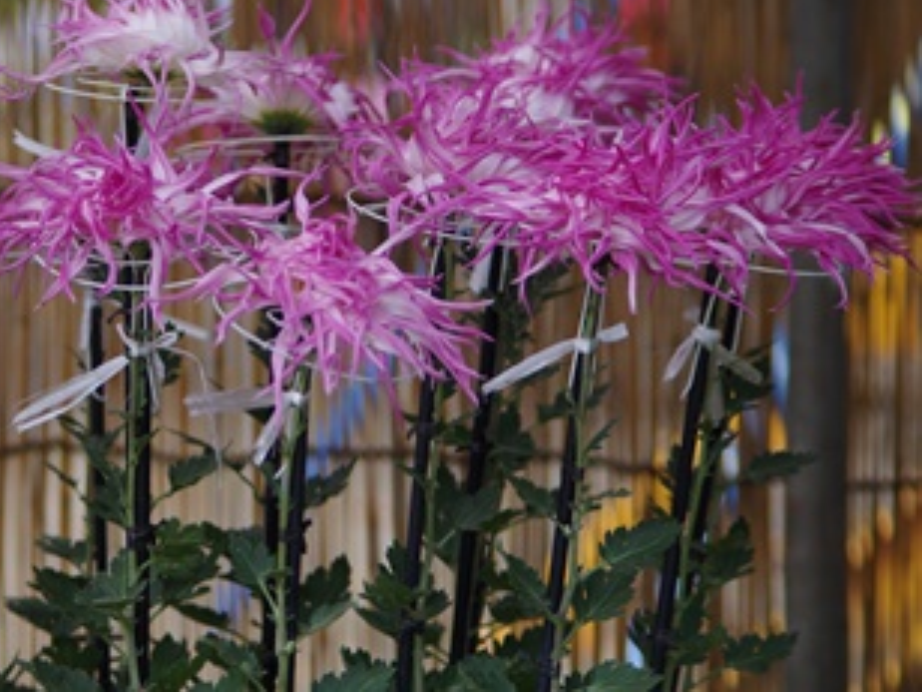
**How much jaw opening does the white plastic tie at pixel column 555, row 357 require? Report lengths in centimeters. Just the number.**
0.8

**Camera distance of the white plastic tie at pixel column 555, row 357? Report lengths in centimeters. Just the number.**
138.2

